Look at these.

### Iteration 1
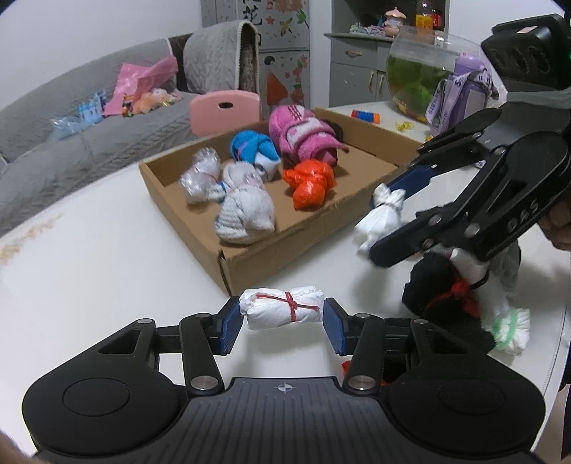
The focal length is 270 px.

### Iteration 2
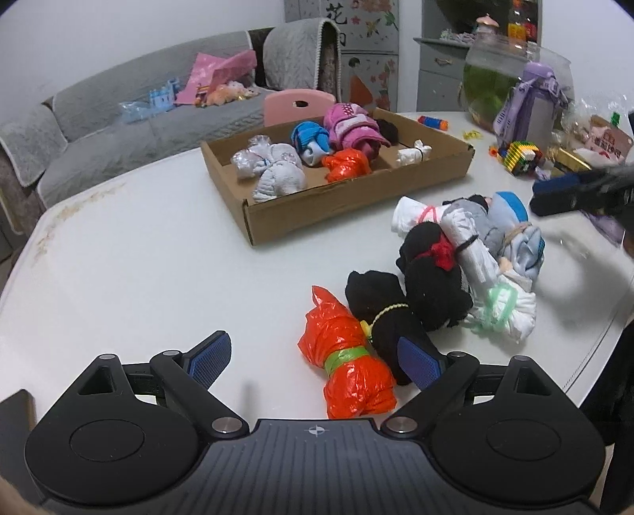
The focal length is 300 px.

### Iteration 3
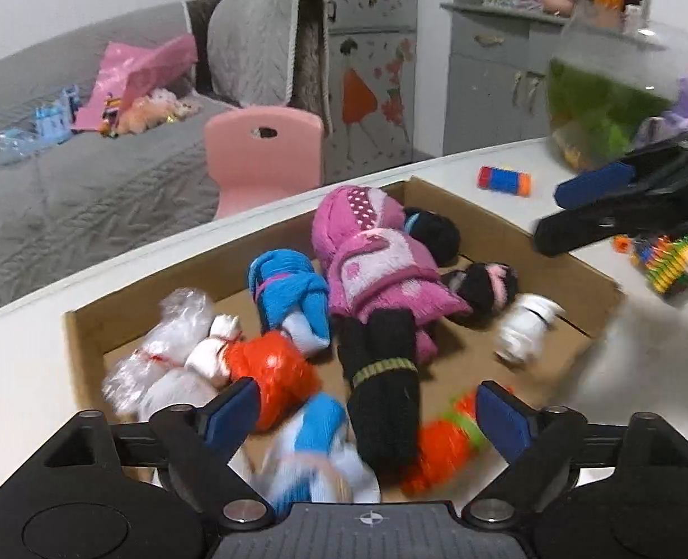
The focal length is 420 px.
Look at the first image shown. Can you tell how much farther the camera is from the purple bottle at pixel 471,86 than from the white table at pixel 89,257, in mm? 92
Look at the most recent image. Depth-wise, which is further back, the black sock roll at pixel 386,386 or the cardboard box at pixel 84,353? cardboard box
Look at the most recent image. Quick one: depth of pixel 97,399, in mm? 203
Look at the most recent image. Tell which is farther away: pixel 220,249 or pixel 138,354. pixel 220,249
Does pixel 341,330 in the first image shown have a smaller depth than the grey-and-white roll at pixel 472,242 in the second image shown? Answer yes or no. yes
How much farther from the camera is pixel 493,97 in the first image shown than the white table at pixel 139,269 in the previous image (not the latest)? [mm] 70
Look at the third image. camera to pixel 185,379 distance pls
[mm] 199
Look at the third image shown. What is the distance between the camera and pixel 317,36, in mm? 974
